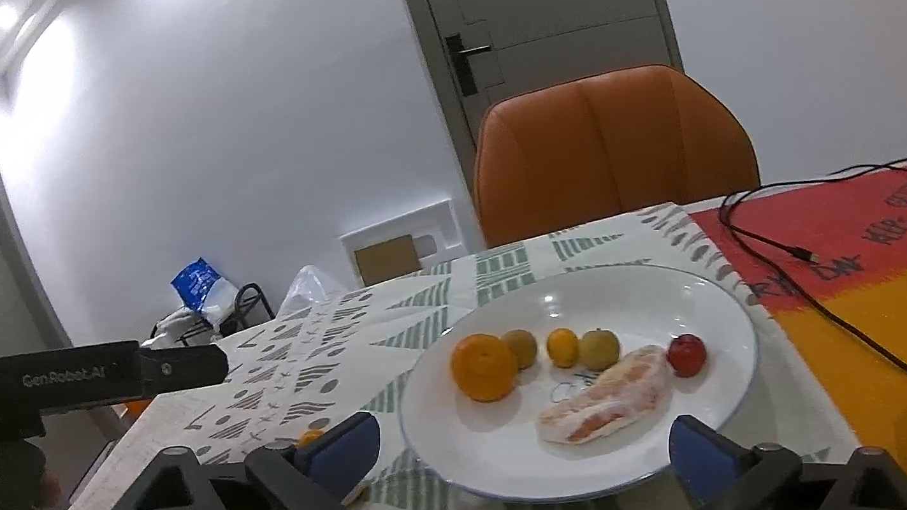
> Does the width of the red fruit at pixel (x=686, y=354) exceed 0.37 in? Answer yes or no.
Yes
